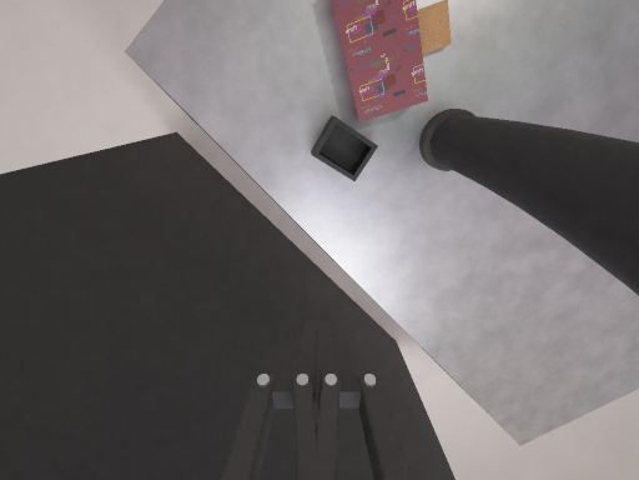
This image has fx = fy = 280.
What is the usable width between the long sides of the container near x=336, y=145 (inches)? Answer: 1.8 in
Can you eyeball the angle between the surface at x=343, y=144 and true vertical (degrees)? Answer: 90 degrees
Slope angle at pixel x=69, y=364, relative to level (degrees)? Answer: 90 degrees
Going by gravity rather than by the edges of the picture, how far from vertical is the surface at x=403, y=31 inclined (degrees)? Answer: 76 degrees
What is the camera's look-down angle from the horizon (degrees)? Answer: 64 degrees
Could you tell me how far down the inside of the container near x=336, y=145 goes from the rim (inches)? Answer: 1.2 in
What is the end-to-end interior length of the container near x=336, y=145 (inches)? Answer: 2.4 in
